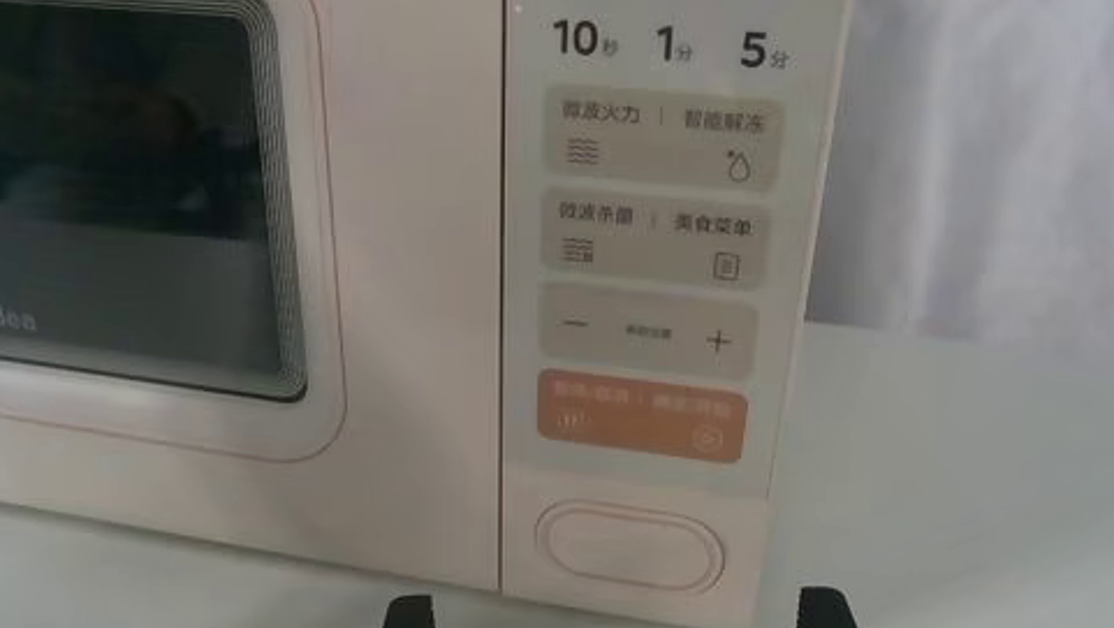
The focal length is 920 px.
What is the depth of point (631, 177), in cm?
23.3
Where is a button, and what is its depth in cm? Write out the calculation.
Location: (633, 545)
Endpoints: (535, 532), (723, 560)
Apparent size = √((723 - 535)² + (560 - 532)²) = 190 px
Physical size ≈ 5.8 cm
Distance from the camera = focal length · physical size / apparent size = 920 · 5.8 / 190 = 28.1 cm
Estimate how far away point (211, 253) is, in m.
0.275
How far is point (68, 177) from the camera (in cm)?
27.5
